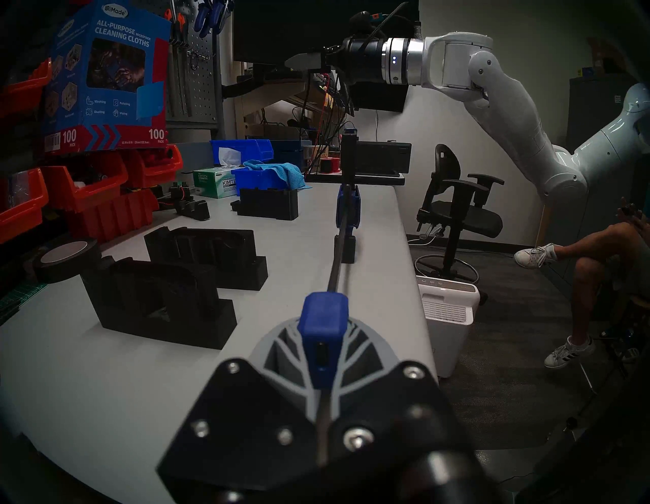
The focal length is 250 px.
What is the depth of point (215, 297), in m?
0.196
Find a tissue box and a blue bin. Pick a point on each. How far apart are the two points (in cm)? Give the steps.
Tissue box: pixel (215, 182), depth: about 66.8 cm
Blue bin: pixel (247, 179), depth: about 67.6 cm
Gap across the image: about 9.0 cm
Depth gap = 67.6 - 66.8 = 0.8 cm
Distance = sqrt(gap across the image^2 + depth gap^2) = sqrt(9.0^2 + 0.8^2) = 9.0 cm
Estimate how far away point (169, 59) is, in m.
0.543
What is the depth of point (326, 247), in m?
0.375
